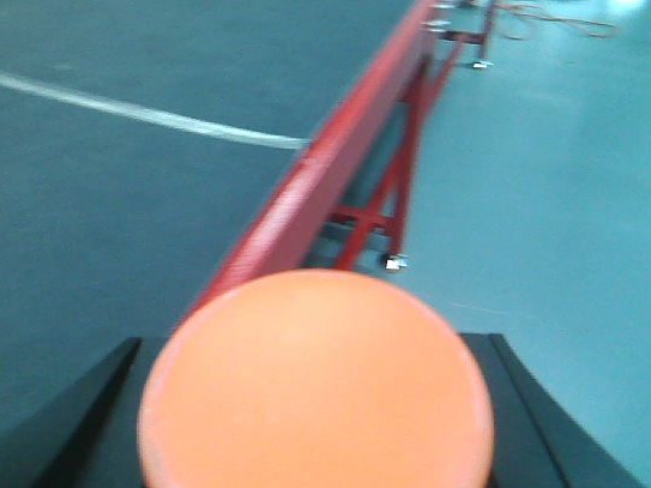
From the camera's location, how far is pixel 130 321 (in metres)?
0.488

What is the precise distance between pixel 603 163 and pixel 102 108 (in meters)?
2.635

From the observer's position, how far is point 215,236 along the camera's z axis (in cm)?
57.1

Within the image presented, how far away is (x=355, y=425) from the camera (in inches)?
3.23

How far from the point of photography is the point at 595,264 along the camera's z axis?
7.399 ft

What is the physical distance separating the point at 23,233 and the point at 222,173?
20.9 centimetres

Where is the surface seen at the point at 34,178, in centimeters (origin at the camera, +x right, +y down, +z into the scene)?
(-32.1, -7.3, 64.3)

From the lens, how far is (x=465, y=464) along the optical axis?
0.079 m

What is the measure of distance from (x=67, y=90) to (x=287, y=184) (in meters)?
0.368

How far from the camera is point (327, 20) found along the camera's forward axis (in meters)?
0.918

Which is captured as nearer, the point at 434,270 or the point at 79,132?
the point at 79,132

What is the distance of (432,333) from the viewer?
9.7 centimetres

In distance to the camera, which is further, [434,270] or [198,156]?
[434,270]

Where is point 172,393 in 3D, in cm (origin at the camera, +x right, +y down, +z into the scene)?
(-2.2, 2.1, 8.6)

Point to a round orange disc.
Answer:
[317, 363]

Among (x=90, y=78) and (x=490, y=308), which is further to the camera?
(x=490, y=308)

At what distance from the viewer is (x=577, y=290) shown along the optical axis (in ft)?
7.025

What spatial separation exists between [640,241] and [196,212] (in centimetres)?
224.3
